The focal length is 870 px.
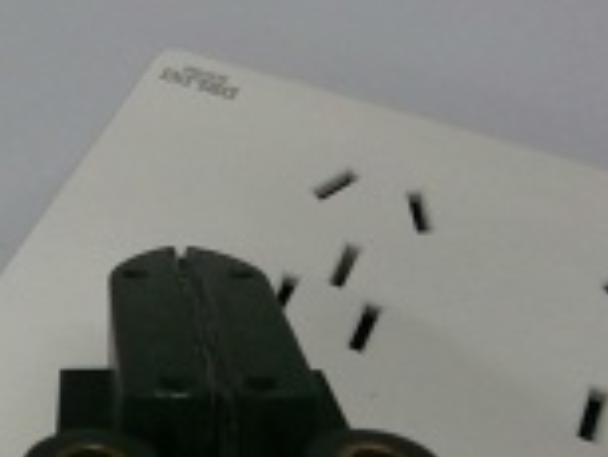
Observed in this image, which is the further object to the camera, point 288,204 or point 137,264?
point 288,204

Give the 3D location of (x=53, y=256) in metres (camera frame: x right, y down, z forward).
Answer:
(-0.040, 0.004, 0.134)

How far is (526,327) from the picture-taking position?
13.1 cm

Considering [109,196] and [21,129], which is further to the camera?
[21,129]

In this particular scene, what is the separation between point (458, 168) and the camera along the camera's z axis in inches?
5.83

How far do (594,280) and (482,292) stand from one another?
16 millimetres

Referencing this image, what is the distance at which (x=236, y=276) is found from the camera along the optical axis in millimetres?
98

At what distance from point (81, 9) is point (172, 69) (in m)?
0.06

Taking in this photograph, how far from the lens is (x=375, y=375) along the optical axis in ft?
0.41

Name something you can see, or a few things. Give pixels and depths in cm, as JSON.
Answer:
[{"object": "strip", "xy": [538, 327], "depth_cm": 13.1}]

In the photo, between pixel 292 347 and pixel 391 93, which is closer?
pixel 292 347

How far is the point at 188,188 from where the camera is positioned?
143 mm

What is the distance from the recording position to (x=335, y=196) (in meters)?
0.14

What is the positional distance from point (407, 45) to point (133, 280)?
0.396ft

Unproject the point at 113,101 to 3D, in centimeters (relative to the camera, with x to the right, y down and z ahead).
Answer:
(-4.2, -2.8, 18.8)

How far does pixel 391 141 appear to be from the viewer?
15.1cm

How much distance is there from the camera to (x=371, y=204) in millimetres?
143

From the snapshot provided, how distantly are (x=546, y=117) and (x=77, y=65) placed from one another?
10.0 centimetres
